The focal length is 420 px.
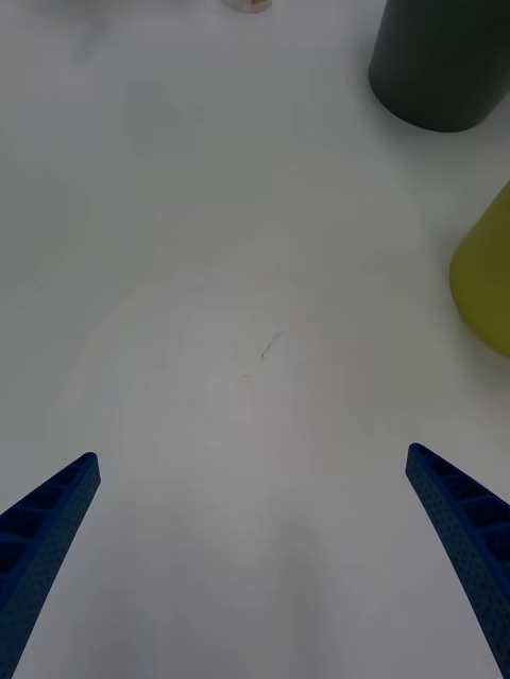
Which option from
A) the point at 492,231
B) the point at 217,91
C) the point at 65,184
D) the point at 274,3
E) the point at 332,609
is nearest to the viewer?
the point at 332,609

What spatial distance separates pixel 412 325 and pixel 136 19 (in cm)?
48.7

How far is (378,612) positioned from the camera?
0.967 feet

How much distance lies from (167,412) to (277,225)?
0.692ft

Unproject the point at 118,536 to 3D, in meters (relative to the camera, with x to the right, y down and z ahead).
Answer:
(-0.093, 0.137, 0.292)

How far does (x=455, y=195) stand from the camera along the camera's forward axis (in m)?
0.46

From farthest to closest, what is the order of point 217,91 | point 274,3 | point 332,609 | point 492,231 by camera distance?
point 274,3 → point 217,91 → point 492,231 → point 332,609

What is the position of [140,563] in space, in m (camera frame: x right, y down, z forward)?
(-0.076, 0.154, 0.288)

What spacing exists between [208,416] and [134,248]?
6.71 inches

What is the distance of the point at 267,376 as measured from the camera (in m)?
0.35

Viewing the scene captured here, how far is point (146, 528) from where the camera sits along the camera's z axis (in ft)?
0.97

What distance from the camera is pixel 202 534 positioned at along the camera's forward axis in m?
0.30

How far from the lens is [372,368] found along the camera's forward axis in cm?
36.7

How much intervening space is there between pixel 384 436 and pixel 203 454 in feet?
0.49

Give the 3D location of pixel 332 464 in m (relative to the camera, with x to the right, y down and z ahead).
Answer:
(0.064, 0.096, 0.330)

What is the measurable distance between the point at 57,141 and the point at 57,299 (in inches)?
7.22

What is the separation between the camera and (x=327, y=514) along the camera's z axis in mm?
316

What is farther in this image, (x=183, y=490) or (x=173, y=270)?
(x=173, y=270)

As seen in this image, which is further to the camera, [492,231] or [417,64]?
[417,64]

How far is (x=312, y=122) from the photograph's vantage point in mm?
474

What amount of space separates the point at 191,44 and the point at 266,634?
0.61 metres

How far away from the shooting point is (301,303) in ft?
1.26
